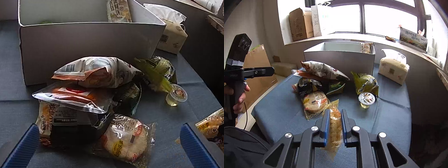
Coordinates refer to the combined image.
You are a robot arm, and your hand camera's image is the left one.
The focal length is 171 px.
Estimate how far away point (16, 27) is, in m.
0.412
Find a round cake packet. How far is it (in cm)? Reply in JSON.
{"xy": [128, 140], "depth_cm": 23.6}
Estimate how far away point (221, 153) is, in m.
0.071
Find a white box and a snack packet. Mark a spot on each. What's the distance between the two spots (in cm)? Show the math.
White box: pixel (86, 40), depth ≈ 27.8 cm
Snack packet: pixel (118, 10), depth ≈ 41.2 cm
Offset in the image plane ≈ 12.3 cm
Depth offset = 41.2 − 27.8 = 13.4 cm
Straight-line distance = √(offset in the image plane² + depth offset²) = √(12.3² + 13.4²) = 18.2 cm
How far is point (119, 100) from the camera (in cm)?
27.7
